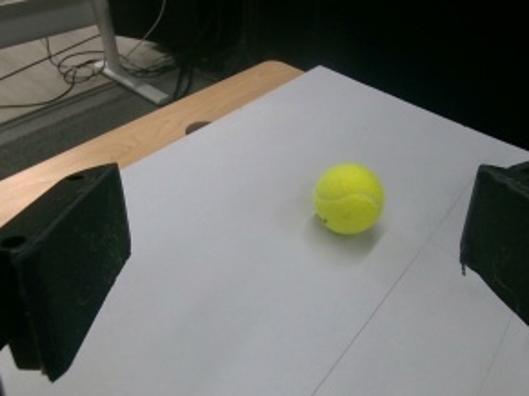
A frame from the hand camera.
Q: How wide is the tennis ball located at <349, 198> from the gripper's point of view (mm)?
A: A gripper closing on the tennis ball located at <349, 198> needs an opening of about 64 mm.
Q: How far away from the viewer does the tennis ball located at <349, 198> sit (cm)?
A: The tennis ball located at <349, 198> lies at roughly 34.8 cm from the camera.
